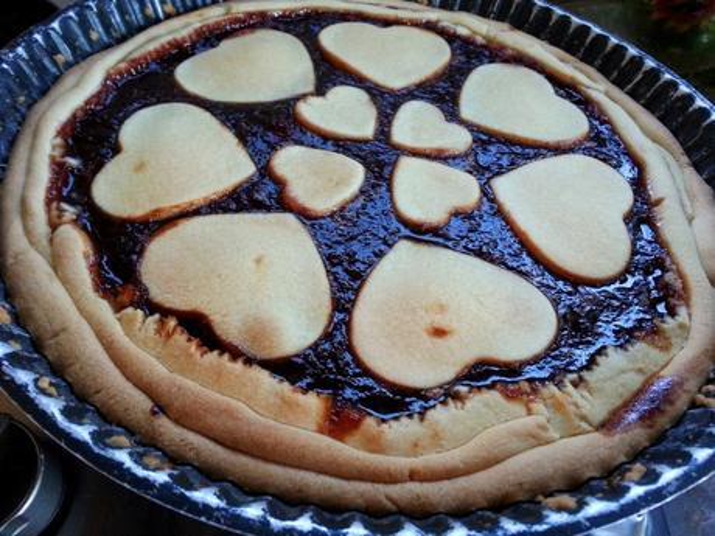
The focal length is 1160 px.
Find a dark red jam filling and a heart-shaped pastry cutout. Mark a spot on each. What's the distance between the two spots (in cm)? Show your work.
Dark red jam filling: at (370, 218), depth ~ 40.6 cm
Heart-shaped pastry cutout: at (445, 316), depth ~ 37.9 cm
Gap in the image plane ~ 4.1 cm
Depth gap = 40.6 - 37.9 = 2.7 cm
Total distance = sqrt(gap in the image plane**2 + depth gap**2) = sqrt(4.1**2 + 2.7**2) = 4.9 cm
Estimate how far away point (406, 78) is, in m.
0.47
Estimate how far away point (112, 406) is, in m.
0.35
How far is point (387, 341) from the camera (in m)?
0.37
